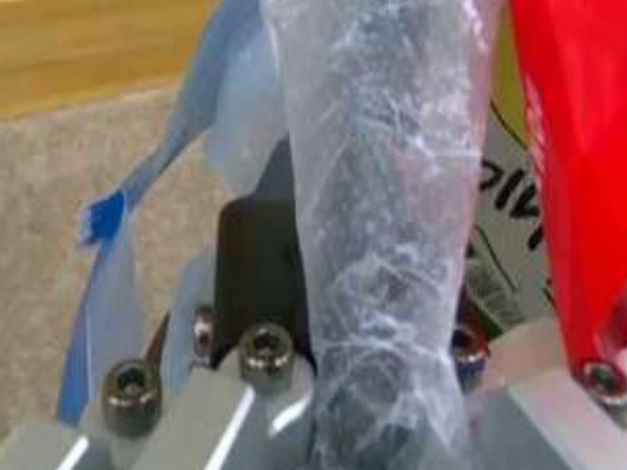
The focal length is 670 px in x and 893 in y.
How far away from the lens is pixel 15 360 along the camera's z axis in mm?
441

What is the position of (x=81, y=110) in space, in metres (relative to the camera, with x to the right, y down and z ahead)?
(-0.196, -0.080, 0.563)

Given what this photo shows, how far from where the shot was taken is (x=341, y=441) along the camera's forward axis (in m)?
0.099

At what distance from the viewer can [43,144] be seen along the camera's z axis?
0.535 metres

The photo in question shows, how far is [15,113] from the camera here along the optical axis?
21.11 inches

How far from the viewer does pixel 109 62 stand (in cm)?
55.5

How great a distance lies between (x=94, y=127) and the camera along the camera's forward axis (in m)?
0.558

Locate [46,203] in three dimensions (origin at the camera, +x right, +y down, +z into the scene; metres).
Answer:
(-0.204, -0.019, 0.507)

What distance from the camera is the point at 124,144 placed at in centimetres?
55.8

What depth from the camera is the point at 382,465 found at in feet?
0.319

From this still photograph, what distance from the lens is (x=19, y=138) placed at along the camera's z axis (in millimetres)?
529
